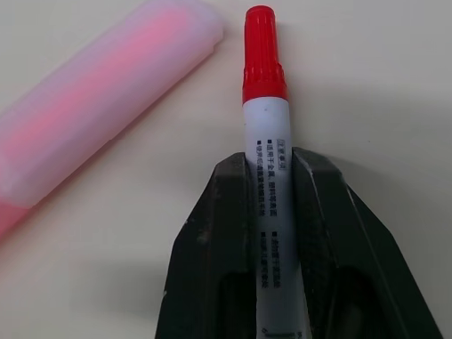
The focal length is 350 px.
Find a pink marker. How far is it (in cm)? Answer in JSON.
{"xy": [22, 154], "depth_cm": 9.4}
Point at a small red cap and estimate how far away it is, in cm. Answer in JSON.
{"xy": [263, 76], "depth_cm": 10.0}
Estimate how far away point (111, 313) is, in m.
0.09
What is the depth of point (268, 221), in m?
0.08
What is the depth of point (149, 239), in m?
0.10
